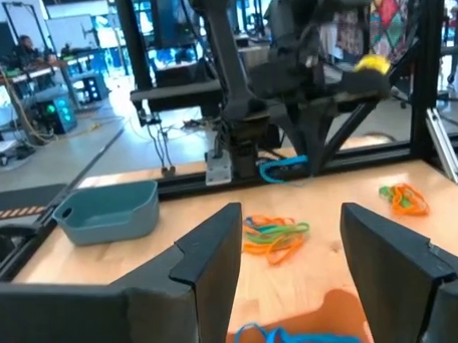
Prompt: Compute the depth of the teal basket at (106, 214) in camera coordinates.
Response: 59.4 cm.

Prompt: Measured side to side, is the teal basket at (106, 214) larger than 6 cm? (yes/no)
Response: Yes.

